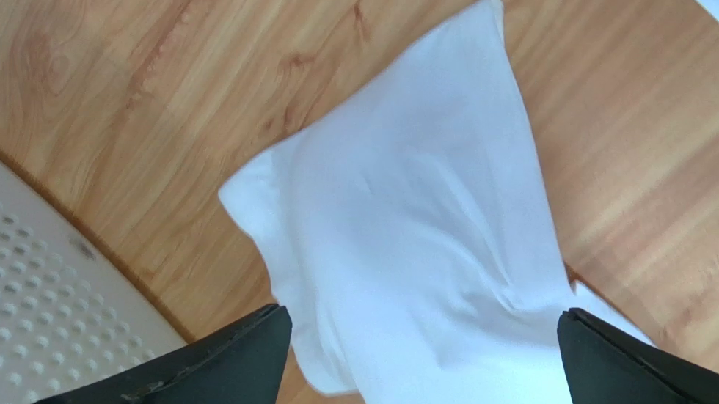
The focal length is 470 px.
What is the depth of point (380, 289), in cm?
25.3
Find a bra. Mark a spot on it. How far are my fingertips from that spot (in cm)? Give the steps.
Where the fingertips would meet: pixel (420, 317), depth ~ 14.9 cm
Bra: pixel (423, 275), depth ~ 24.9 cm
Ahead = object depth - fingertip depth = 24.9 - 14.9 = 10.0 cm
Right of the fingertips ~ 0.1 cm
Down from the fingertips ~ -1.0 cm
Straight-line distance = sqrt(ahead**2 + right**2 + down**2) = sqrt(10.0**2 + 0.1**2 + (-1.0)**2) = 10.1 cm
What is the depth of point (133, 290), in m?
0.283
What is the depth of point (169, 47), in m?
0.255
